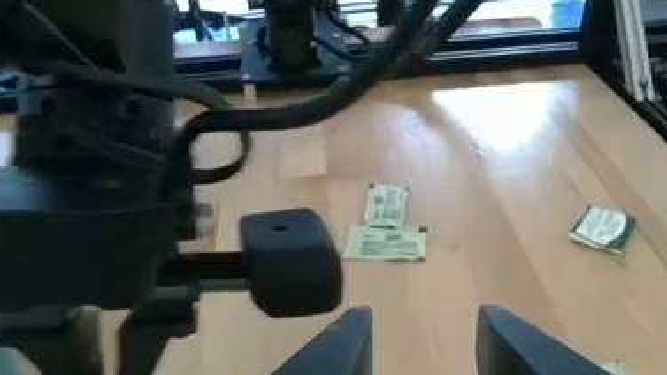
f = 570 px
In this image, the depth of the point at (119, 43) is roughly 204 mm.
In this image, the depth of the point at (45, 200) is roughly 166 mm.
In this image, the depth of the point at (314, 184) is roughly 513 mm.
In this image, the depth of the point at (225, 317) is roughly 387 mm.
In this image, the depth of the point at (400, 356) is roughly 345 mm.
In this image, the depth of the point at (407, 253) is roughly 424 mm.
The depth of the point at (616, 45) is 650 mm.
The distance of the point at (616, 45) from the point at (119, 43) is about 609 mm.
